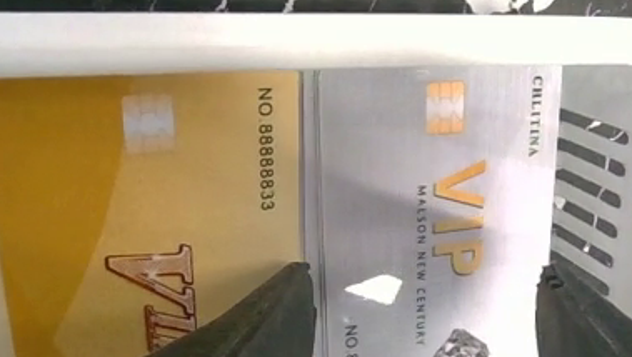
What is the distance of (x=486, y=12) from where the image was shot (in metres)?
0.16

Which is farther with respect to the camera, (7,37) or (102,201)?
(102,201)

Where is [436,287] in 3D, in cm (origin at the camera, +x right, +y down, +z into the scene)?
(2.7, 2.5, 16.1)

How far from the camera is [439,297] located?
0.16 m

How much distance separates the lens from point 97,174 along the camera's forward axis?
136 millimetres

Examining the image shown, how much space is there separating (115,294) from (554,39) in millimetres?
94

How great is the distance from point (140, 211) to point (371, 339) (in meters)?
0.06

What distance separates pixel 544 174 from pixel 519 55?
46mm

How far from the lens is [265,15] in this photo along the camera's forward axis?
0.356 ft

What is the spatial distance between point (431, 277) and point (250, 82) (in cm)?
5.9

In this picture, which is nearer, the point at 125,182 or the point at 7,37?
the point at 7,37

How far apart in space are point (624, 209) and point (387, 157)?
0.169 ft

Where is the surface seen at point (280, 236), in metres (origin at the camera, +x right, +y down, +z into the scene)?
(-0.006, 0.012, 0.149)

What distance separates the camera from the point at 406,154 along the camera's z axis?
5.91 inches

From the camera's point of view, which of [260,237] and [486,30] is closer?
[486,30]

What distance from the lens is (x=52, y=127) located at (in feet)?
0.43

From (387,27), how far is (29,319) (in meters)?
0.09

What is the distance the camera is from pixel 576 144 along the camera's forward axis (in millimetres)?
154

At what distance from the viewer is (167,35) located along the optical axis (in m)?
0.11

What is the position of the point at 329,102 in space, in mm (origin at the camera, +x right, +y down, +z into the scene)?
(3, -15, 143)

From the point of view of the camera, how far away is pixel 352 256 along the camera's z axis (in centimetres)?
15.4
